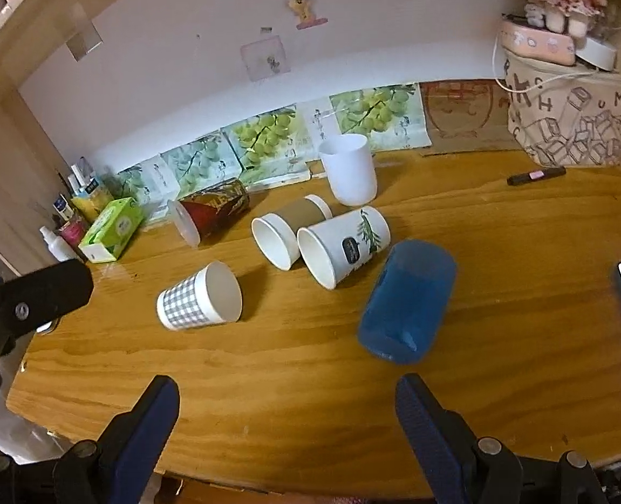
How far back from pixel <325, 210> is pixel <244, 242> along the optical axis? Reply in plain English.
7.0 cm farther.
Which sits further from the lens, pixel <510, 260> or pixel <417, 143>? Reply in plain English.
Pixel <417, 143> is more distant.
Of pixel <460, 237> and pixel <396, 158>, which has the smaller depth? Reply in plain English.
Going with pixel <460, 237>.
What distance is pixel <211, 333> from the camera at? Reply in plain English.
The camera is 37.0 cm from pixel <211, 333>.
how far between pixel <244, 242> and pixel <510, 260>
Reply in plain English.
I'd say 35.0 cm.
